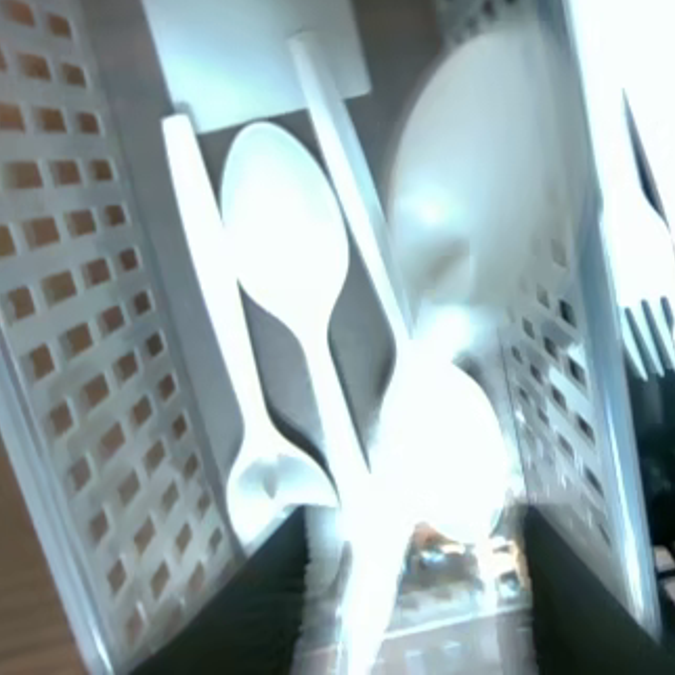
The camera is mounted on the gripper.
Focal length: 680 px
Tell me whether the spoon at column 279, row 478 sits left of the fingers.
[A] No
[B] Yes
[B]
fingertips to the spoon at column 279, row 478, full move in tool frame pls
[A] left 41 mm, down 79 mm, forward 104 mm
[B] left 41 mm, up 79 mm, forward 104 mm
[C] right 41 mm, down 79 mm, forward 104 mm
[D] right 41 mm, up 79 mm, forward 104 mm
[A]
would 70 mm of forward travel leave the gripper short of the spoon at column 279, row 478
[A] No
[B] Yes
[B]
